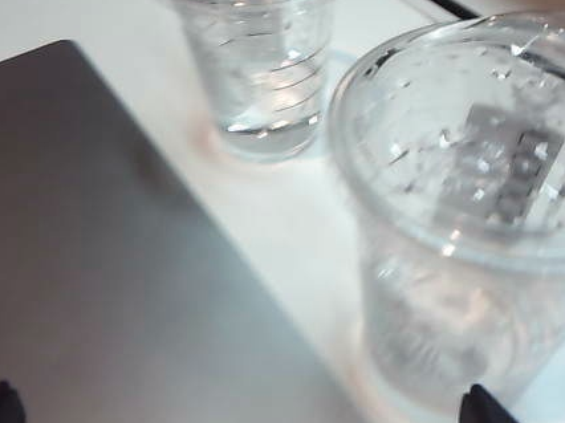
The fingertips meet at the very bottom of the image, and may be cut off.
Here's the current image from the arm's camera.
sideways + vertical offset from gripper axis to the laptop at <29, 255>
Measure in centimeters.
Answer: To line the gripper up with the laptop at <29, 255> in its own frame, it should move 11.2 cm left and 8.7 cm down.
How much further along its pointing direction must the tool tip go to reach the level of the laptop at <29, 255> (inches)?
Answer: In the pointing direction, the distance still to close between the jaws and the laptop at <29, 255> is 5.6 in.
